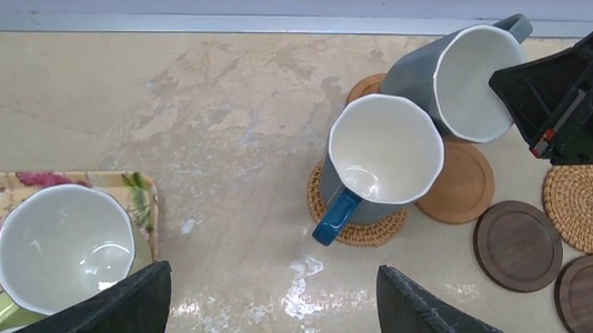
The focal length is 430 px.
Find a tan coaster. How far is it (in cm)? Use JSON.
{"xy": [461, 194], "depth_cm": 42.6}
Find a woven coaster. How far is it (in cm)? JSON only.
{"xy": [592, 200], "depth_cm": 44.0}
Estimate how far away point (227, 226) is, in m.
0.400
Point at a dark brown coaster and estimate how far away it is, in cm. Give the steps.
Pixel: (515, 238)
Opposite edges: (491, 207), (543, 286)
Size in pixels = sqrt((543 - 491)**2 + (286 - 207)**2) = 95 px
Real size ~ 8.8 cm
Depth = focal length * real size / size in pixels = 430 * 8.8 / 95 = 39.8 cm
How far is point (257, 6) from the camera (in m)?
0.473
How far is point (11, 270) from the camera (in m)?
0.260
